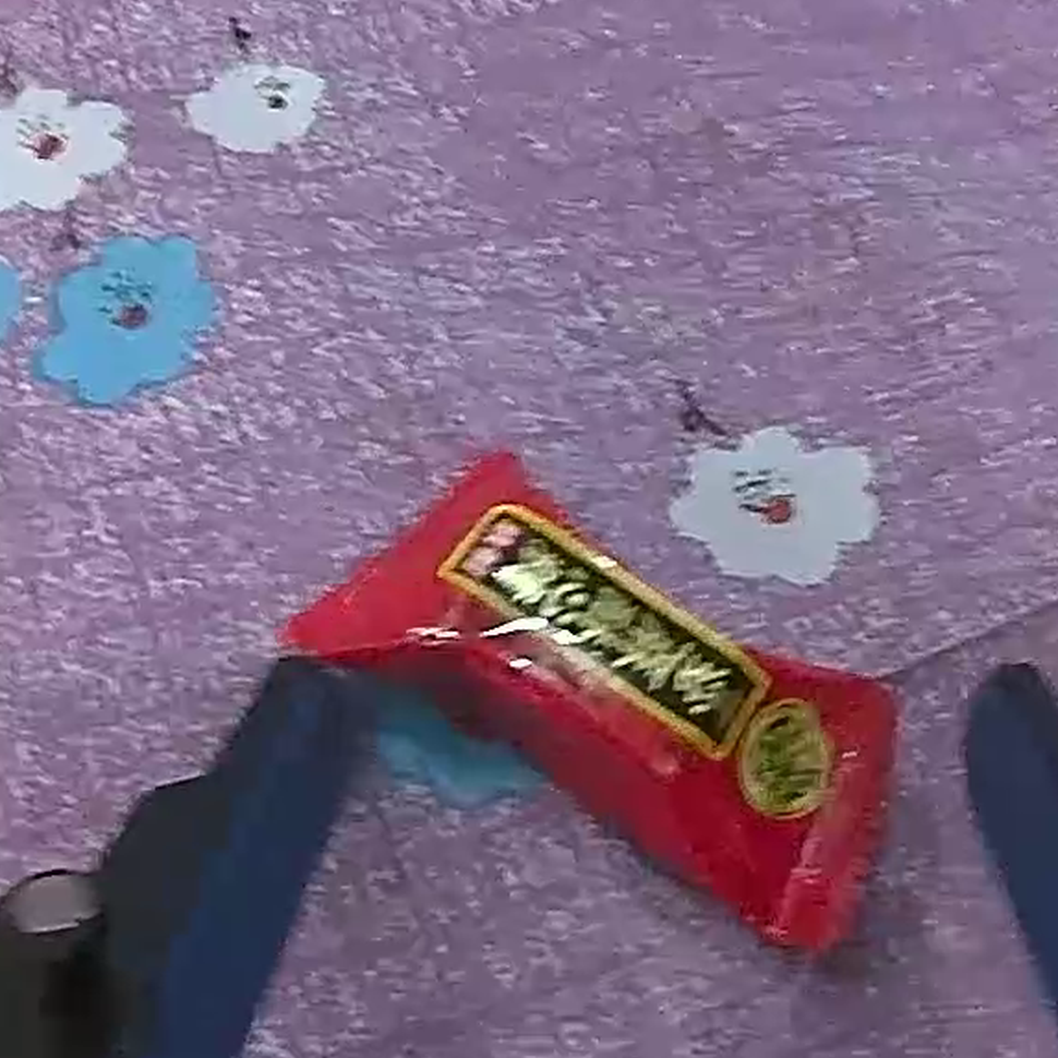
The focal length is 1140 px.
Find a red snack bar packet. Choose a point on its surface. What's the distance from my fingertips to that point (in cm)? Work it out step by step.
Where the fingertips would meet: pixel (652, 676), depth ~ 13.1 cm
Red snack bar packet: pixel (739, 761), depth ~ 11.7 cm
Ahead = object depth - fingertip depth = 11.7 - 13.1 = -1.4 cm
Right of the fingertips ~ 0.9 cm
Down from the fingertips ~ 0.6 cm
Distance = sqrt(ahead**2 + right**2 + down**2) = sqrt((-1.4)**2 + 0.9**2 + 0.6**2) = 1.8 cm
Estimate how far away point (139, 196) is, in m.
0.15
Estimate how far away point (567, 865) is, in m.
0.12
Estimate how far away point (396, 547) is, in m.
0.13
